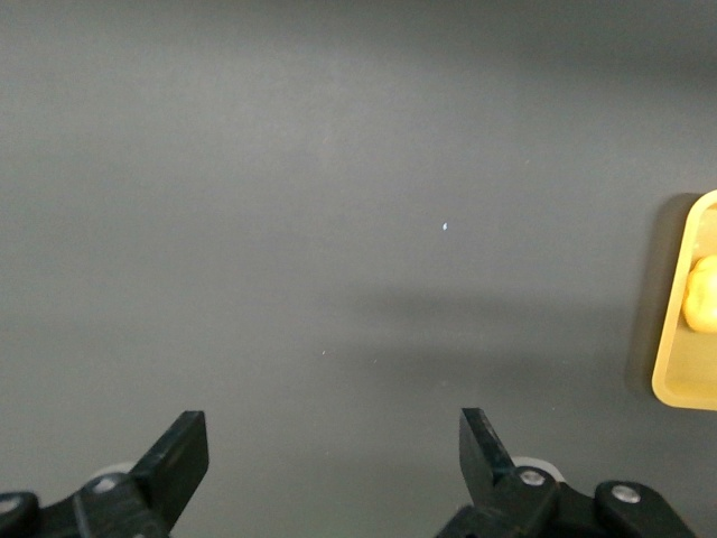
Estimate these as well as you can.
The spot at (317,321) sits 21.8 in from the camera.
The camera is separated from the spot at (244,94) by 19.9 in.
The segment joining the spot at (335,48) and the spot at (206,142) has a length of 7.4 in.
